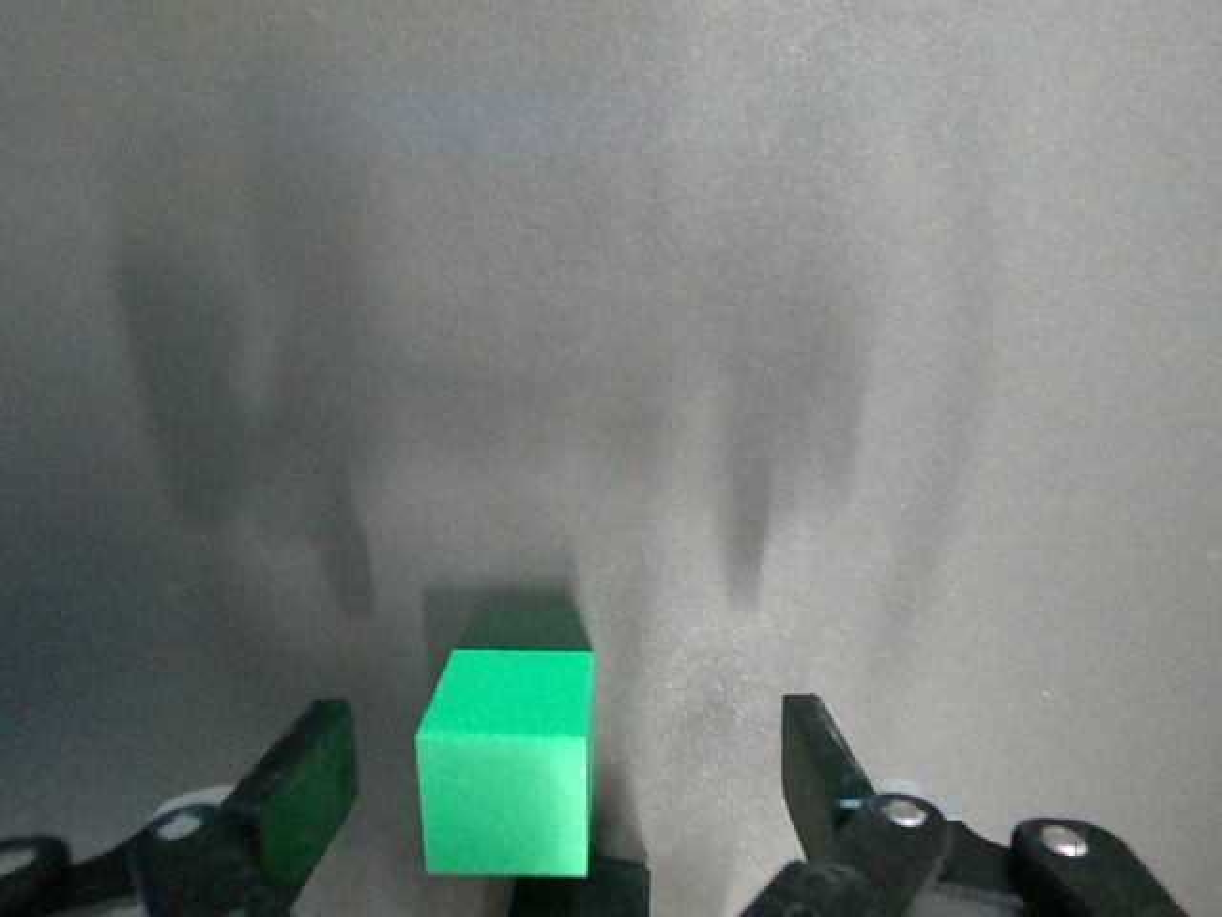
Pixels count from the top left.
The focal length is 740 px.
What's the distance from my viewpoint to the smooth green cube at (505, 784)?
The smooth green cube at (505, 784) sits about 14.8 centimetres away.
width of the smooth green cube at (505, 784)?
3.5 centimetres wide.
